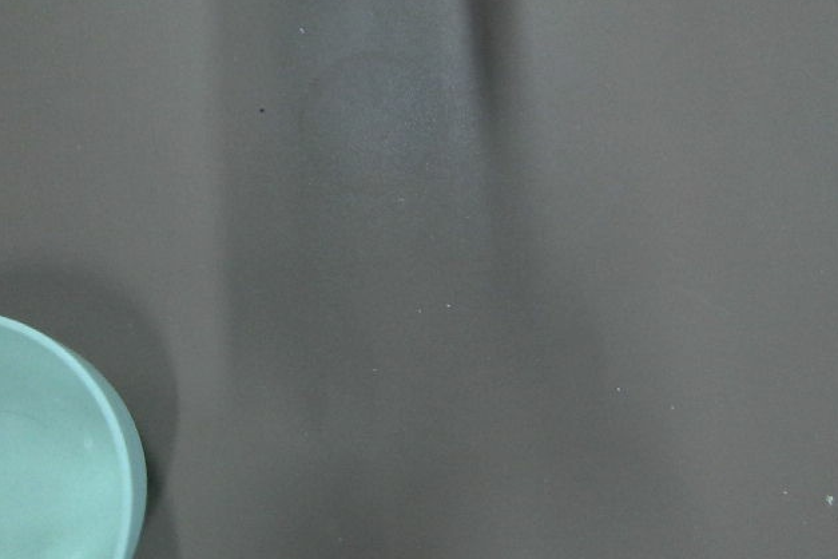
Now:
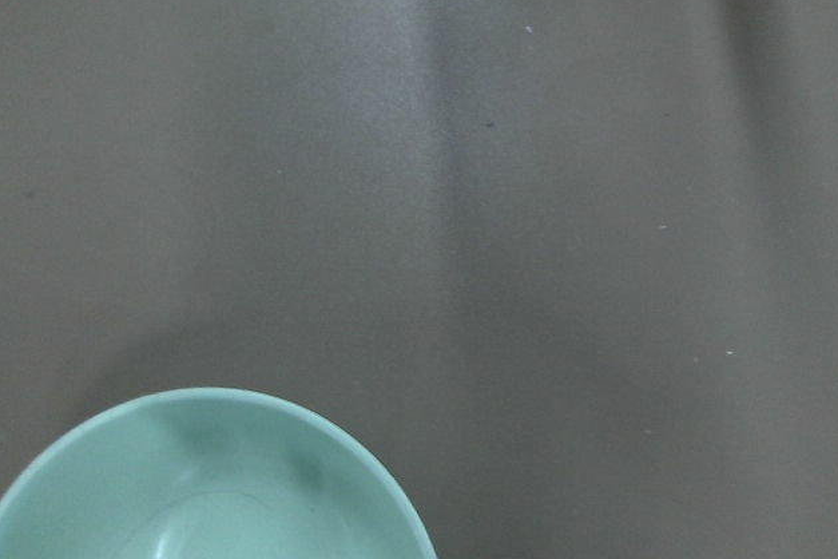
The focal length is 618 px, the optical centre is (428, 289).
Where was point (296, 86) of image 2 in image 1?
[100, 73]
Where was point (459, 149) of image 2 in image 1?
[234, 128]
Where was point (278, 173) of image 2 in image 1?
[80, 146]
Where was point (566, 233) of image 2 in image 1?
[320, 200]
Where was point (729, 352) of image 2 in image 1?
[449, 302]
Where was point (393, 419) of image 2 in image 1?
[162, 352]
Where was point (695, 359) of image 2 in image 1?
[421, 307]
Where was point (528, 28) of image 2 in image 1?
[301, 29]
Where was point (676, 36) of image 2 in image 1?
[427, 38]
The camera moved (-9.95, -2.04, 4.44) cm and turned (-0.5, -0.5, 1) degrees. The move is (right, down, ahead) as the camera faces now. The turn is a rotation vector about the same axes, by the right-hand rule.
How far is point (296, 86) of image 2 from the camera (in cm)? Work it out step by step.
Same point in image 1: (100, 73)
Lens distortion: small
With the camera's turn undone = (100, 73) rotated by (0.5, 0.5, -1) degrees = (102, 74)
Parallax in x = 102 − 296 = -194 px
Pixels from centre = 102 − 428 = -326 px
Depth = (focal length × move right − pixels from centre × move ahead) / parallax = (618 × (-9.95) − (-326) × 4.44) / (-194) = (-6149.1 − (-1447.44)) / (-194) = -4701.66 / (-194) = 24.2 cm
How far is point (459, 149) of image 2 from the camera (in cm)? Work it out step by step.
Same point in image 1: (234, 128)
Lens distortion: small
With the camera's turn undone = (234, 128) rotated by (0.5, 0.5, -1) degrees = (237, 126)
Parallax in x = 237 − 459 = -222 px
Pixels from centre = 237 − 428 = -191 px
Depth = (focal length × move right − pixels from centre × move ahead) / parallax = (618 × (-9.95) − (-191) × 4.44) / (-222) = (-6149.1 − (-848.04)) / (-222) = -5301.06 / (-222) = 23.9 cm
